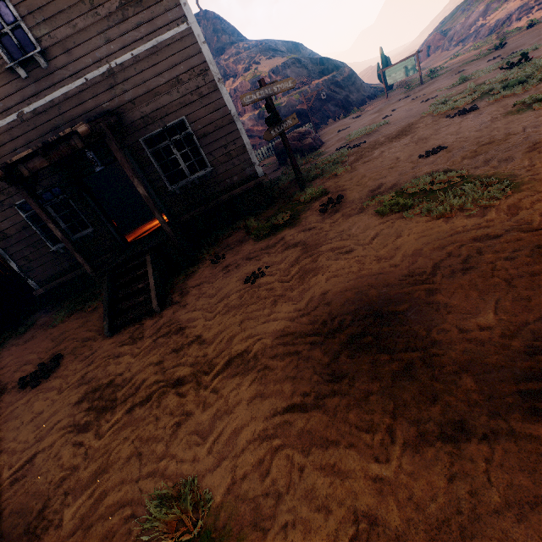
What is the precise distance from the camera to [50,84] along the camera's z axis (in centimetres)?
672

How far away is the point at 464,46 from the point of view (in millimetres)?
33906

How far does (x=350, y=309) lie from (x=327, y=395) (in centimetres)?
112

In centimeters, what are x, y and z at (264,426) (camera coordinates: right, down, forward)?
(-6, 138, 241)

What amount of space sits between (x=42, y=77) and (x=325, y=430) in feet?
31.6

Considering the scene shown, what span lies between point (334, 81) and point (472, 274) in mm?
29155

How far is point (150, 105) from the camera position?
7.21m

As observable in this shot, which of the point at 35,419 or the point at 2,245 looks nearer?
the point at 35,419

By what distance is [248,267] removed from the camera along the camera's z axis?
5.58 m

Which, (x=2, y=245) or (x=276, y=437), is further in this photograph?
(x=2, y=245)

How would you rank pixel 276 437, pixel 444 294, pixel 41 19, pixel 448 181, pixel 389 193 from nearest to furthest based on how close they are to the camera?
pixel 276 437, pixel 444 294, pixel 448 181, pixel 389 193, pixel 41 19

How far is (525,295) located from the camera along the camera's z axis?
8.04 ft

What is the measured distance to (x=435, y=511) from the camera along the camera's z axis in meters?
1.53

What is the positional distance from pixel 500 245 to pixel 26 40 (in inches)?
670

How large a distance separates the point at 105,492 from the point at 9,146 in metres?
8.76

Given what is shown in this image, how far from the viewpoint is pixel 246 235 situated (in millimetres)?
7527

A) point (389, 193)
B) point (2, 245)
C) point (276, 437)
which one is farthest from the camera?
point (2, 245)

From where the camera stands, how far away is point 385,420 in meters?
2.02

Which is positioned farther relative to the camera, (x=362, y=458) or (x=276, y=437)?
(x=276, y=437)

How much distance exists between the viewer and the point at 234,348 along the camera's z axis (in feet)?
11.4

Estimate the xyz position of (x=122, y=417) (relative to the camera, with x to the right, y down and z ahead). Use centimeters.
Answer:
(-184, 181, 336)

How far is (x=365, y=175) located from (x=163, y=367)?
668 centimetres

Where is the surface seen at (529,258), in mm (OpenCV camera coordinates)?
(2640, -125, 2766)
